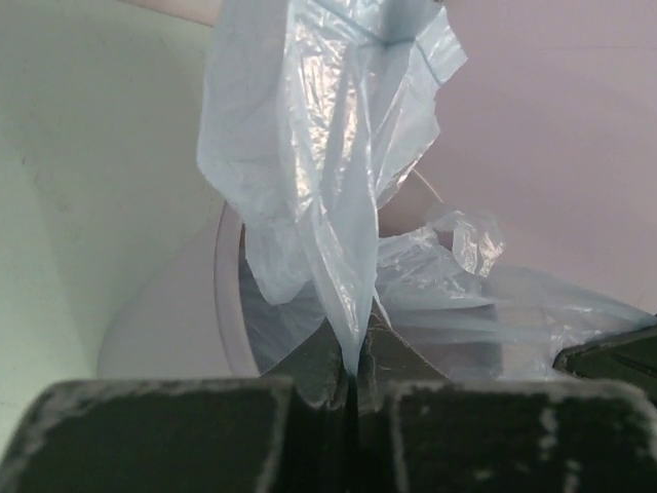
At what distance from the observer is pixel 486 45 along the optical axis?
692 mm

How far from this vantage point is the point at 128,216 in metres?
0.466

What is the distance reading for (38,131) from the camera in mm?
439

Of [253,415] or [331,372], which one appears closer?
[253,415]

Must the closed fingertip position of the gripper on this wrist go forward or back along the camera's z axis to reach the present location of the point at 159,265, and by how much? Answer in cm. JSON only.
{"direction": "forward", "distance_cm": 31.9}

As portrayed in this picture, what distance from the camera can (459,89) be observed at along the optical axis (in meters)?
0.732

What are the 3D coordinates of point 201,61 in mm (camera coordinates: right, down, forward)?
(-171, -251, 610)

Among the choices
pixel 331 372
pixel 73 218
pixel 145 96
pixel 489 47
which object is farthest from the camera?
pixel 489 47

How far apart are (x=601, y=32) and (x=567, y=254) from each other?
31.7 cm

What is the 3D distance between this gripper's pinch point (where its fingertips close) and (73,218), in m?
0.378

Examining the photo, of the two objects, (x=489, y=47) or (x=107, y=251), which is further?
(x=489, y=47)

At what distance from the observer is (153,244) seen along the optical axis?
47.2cm

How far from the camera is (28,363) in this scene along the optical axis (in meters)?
0.369

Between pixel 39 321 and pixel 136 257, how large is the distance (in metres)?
0.102

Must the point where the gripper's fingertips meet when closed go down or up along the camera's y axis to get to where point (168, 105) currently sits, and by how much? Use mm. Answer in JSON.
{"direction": "up", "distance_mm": 190}

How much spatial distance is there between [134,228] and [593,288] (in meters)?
0.621

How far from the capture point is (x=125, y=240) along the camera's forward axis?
0.455m

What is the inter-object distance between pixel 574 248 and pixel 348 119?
631mm

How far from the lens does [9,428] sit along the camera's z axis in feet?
1.139

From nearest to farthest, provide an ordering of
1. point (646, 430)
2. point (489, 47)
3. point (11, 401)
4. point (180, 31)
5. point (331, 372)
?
point (646, 430)
point (331, 372)
point (11, 401)
point (180, 31)
point (489, 47)

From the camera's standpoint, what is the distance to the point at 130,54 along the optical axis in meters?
0.537

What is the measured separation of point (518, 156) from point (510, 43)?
17.5 centimetres

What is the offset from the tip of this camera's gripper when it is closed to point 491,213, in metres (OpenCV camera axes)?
(0.264, -0.074, 0.573)

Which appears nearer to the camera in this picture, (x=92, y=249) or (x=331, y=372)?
(x=331, y=372)

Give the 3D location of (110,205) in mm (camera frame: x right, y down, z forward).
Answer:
(-218, -41, 457)

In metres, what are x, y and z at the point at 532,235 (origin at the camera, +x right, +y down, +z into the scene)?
(0.326, -0.017, 0.681)

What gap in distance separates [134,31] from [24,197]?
0.265 metres
